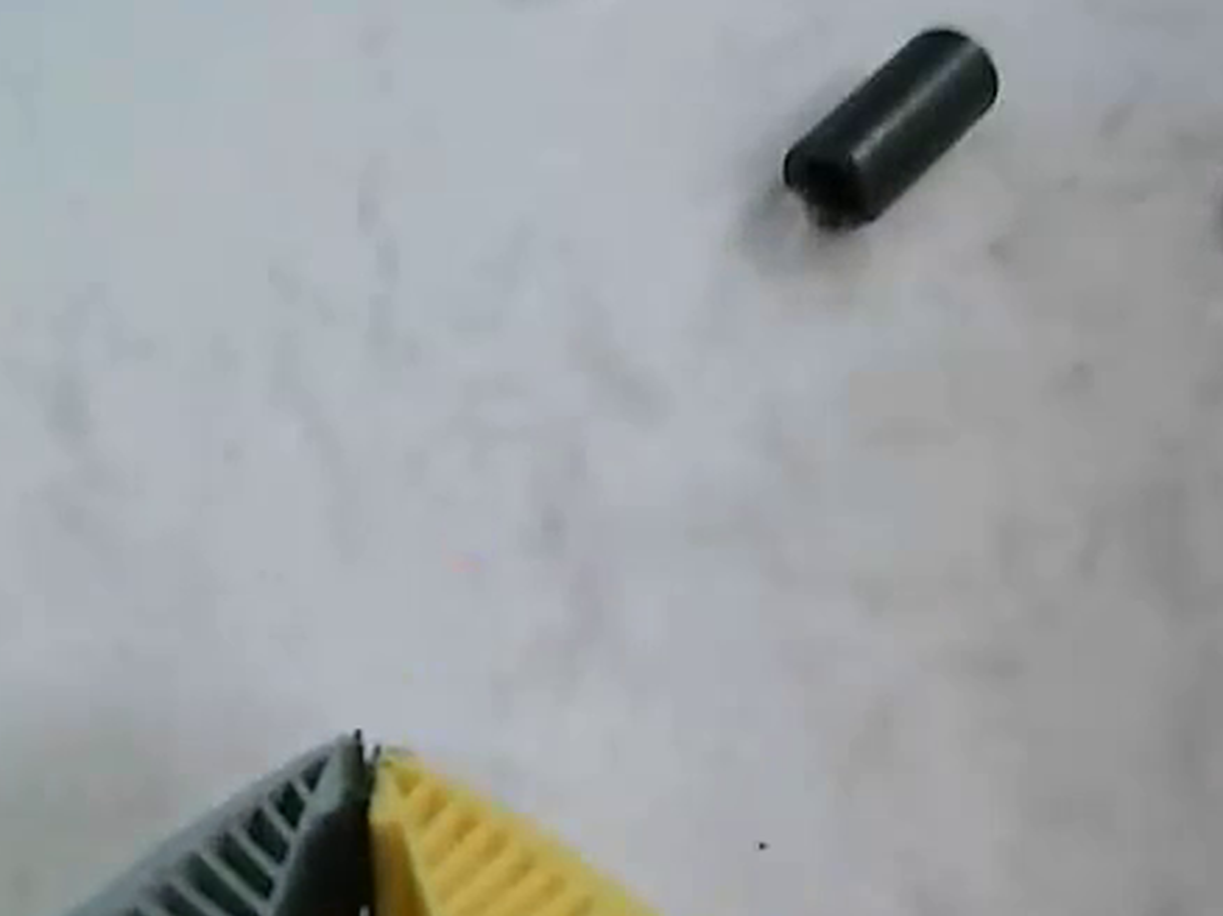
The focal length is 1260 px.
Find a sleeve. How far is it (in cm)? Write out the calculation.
Location: (892, 124)
Edge pixels: (809, 205), (982, 47)
Apparent span = √((982 - 809)² + (205 - 47)²) = 234 px
True span ≈ 3.6 cm
Depth = focal length × true span / apparent span = 1260 × 3.6 / 234 = 19.4 cm
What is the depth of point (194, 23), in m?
0.229
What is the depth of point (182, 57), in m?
0.225
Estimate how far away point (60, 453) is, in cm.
19.3
